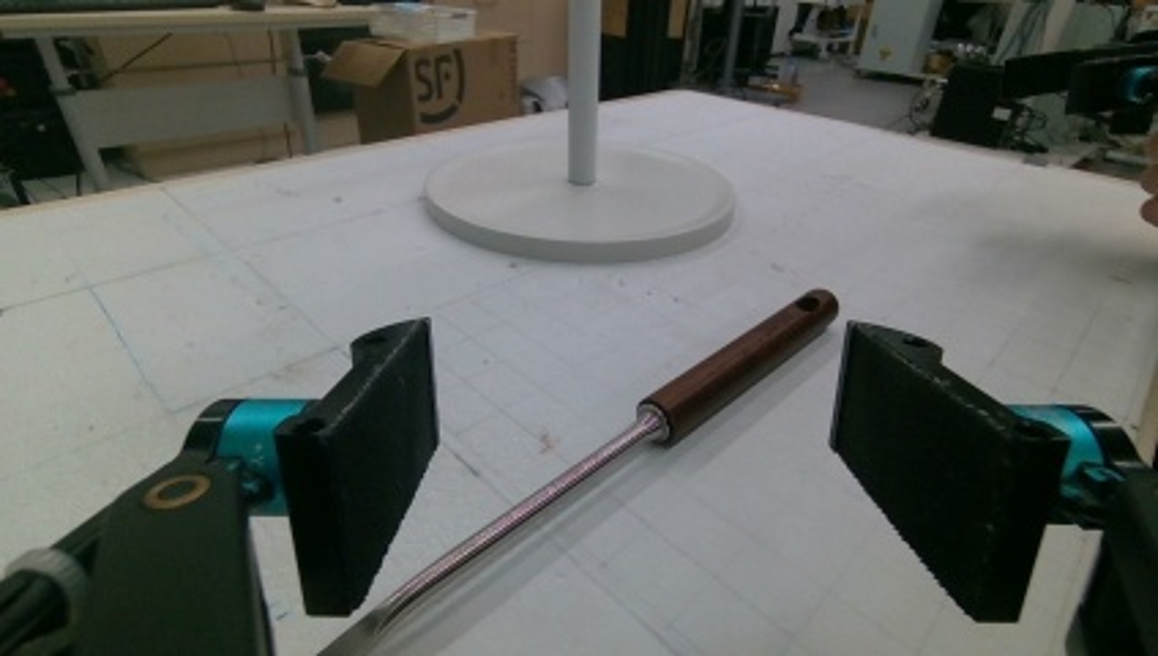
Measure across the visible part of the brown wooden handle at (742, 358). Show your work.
Physical span ≈ 1.9 cm
Endpoints: (730, 341), (758, 381)
Span in the image = √((758 - 730)² + (381 - 341)²) = 49 px
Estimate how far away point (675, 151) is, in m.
0.521
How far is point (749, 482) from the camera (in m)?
0.198
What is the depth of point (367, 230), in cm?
35.6
